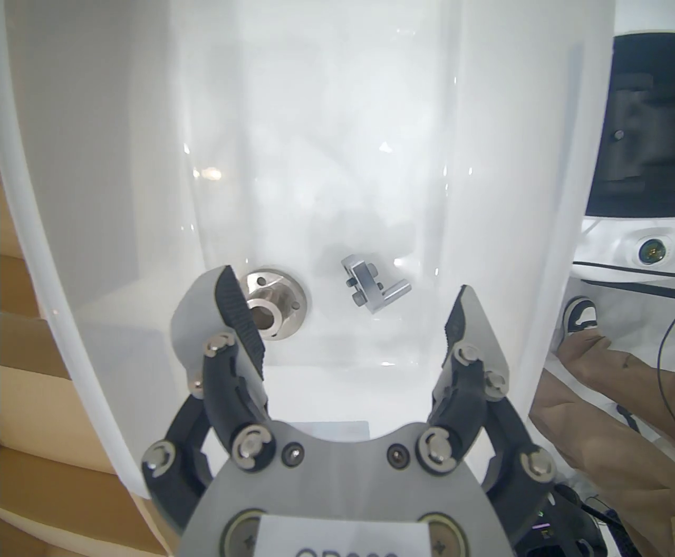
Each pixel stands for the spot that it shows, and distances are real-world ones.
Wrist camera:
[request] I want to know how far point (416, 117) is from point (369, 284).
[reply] Roughly 10.7 centimetres
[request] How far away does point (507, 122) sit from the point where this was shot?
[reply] Roughly 14.6 centimetres
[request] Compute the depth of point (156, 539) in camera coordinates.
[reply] Roughly 21.0 centimetres
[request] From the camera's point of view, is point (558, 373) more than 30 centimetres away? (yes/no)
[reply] Yes
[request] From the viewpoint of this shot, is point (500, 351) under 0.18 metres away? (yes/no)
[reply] Yes
